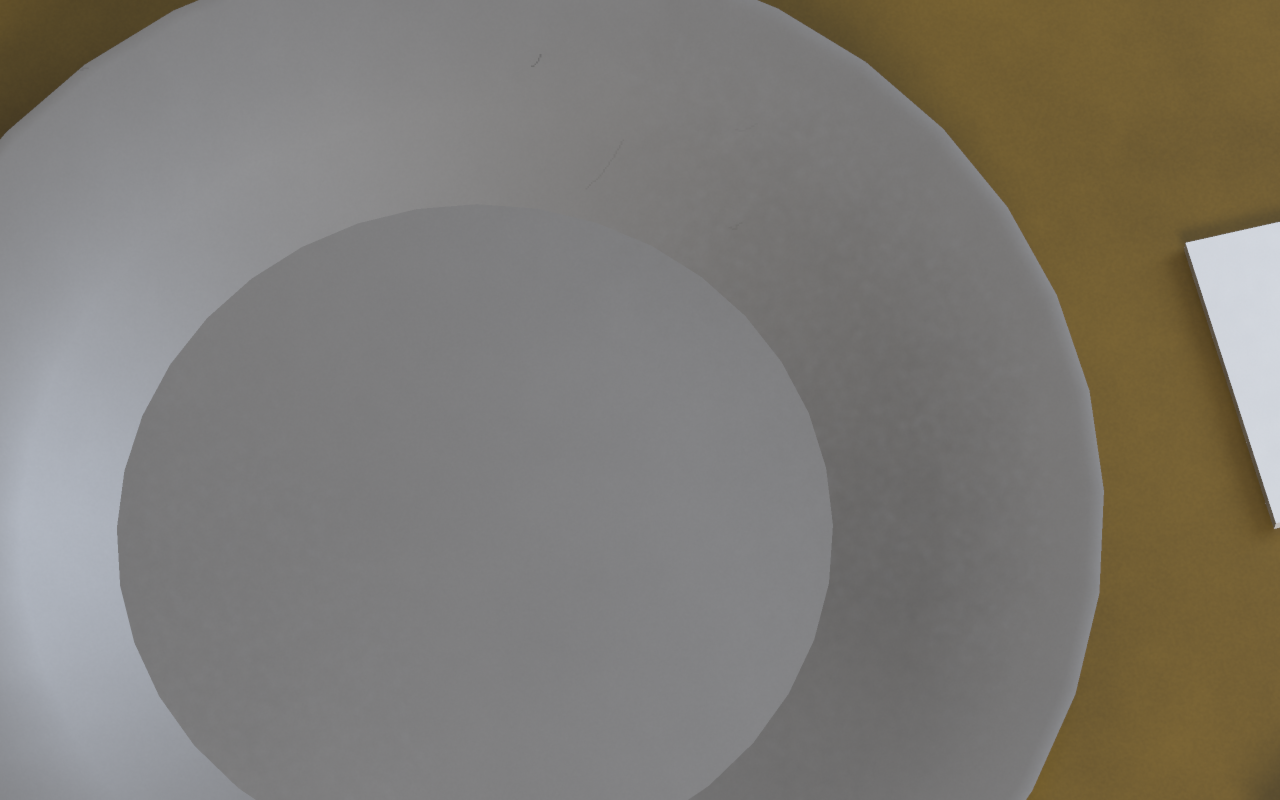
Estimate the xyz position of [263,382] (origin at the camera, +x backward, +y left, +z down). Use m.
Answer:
(-1.006, 0.078, -0.004)

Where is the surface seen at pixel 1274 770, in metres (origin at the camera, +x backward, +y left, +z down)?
(-0.979, -0.127, 0.074)

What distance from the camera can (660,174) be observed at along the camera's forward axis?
1021 mm

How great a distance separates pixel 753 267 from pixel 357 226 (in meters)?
0.083

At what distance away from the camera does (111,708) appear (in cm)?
97.4

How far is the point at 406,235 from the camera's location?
102.0 cm

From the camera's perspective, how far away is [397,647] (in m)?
0.983

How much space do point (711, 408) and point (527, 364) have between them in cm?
3.9

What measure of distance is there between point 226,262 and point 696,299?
9.8 centimetres

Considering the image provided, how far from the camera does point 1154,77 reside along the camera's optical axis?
1041mm

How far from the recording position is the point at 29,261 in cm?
100.4

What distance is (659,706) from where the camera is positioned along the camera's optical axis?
97.9cm

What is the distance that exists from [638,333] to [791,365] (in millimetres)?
32

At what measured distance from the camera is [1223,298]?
40.03 inches

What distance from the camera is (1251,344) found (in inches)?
39.87

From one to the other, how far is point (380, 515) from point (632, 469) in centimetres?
5.2

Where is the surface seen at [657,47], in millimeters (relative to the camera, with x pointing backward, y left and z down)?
(-1024, -4, -74)

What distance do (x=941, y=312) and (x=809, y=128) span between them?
49 mm
